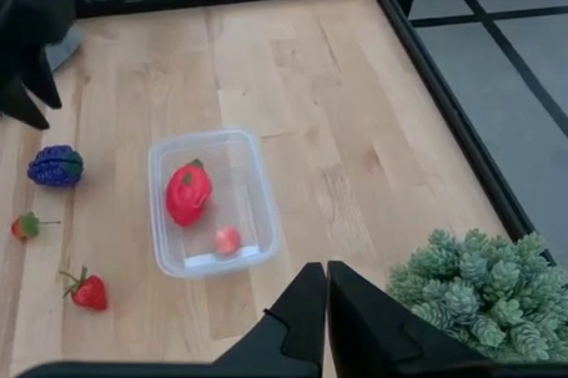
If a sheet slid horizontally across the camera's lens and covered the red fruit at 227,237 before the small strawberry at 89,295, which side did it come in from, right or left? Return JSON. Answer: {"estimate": "right"}
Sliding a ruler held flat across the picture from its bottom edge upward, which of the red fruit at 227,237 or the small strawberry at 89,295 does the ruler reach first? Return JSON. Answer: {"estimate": "the small strawberry"}
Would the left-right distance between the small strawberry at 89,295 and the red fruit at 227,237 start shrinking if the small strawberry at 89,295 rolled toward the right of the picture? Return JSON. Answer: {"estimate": "yes"}
